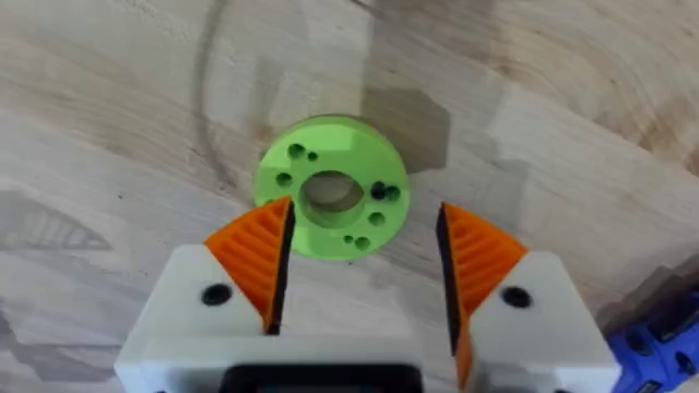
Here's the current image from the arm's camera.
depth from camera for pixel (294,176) It's about 0.219 m away.
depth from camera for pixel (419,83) It's about 0.215 m away.
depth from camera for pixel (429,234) It's about 0.260 m away.
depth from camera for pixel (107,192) It's about 0.251 m away.
